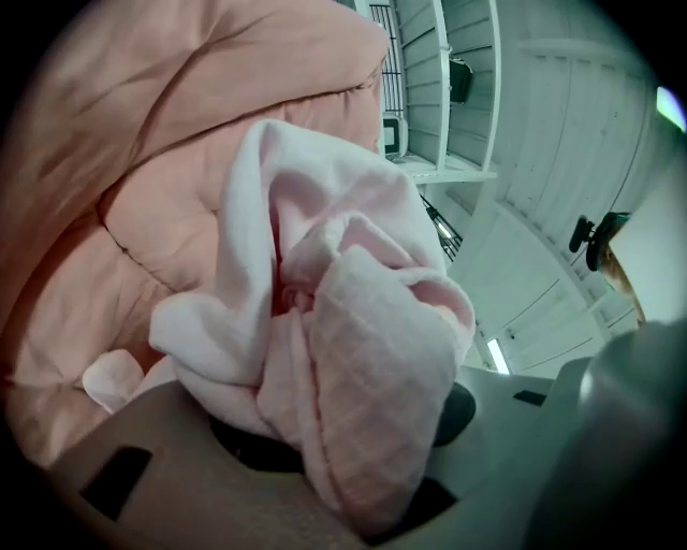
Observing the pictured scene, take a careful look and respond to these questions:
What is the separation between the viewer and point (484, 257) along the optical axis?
6.887ft

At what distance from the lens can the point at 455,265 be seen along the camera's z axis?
8.842 ft

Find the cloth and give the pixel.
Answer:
(345, 345)

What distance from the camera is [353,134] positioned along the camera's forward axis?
0.23m

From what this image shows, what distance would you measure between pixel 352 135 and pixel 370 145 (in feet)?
0.16

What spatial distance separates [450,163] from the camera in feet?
3.33

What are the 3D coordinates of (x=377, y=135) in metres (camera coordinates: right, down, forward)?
(0.066, -0.268, 0.256)

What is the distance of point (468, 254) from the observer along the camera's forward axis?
7.725 feet

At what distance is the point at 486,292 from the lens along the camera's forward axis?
7.060ft

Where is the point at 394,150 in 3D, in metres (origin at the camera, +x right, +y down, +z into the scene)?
(0.340, -0.811, 0.898)

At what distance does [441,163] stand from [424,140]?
256 millimetres

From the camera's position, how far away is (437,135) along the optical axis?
73.4 cm

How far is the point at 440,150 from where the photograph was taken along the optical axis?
76.9 cm

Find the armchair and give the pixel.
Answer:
(149, 141)
